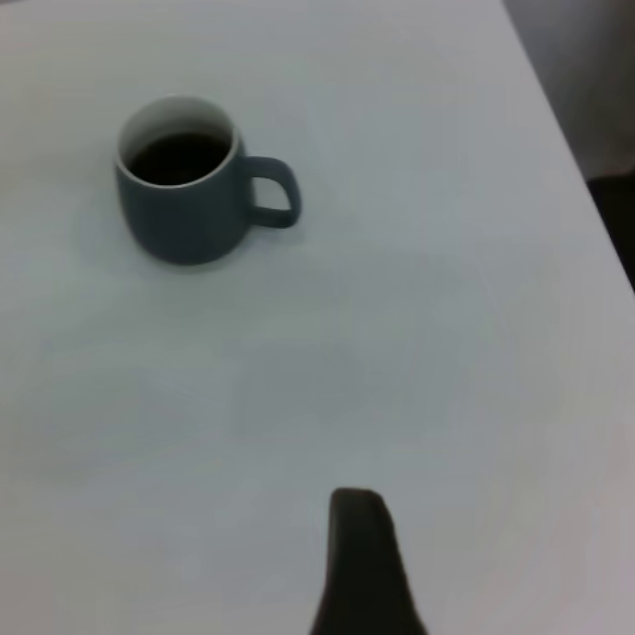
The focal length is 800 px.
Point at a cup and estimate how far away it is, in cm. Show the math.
Location: (183, 205)
Edge pixels: (165, 98), (232, 249)
Size in pixels = √((232 − 165)² + (249 − 98)²) = 165 px
True size ≈ 11.3 cm
Distance from the camera = focal length × true size ÷ size in pixels = 800 × 11.3 ÷ 165 = 54.8 cm
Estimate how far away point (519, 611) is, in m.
0.442
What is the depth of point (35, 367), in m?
0.537
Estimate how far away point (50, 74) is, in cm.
67.6
